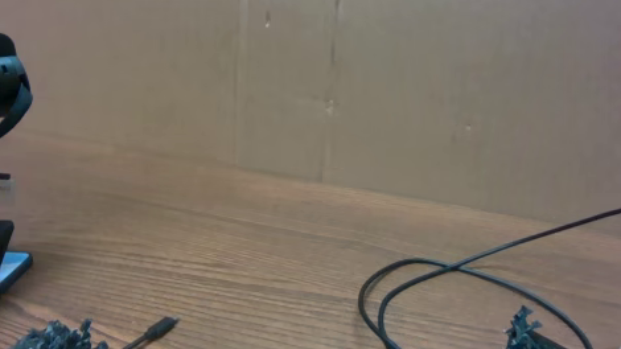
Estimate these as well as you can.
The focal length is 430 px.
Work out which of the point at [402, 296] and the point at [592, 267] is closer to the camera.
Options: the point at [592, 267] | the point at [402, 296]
the point at [402, 296]
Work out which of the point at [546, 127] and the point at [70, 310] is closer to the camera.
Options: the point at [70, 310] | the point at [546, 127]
the point at [70, 310]
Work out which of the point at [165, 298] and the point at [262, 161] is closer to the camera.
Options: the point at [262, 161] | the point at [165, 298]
the point at [165, 298]
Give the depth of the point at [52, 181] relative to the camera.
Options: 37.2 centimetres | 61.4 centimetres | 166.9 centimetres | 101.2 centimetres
61.4 centimetres
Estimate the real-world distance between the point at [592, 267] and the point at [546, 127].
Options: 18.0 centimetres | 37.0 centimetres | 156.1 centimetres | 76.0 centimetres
18.0 centimetres
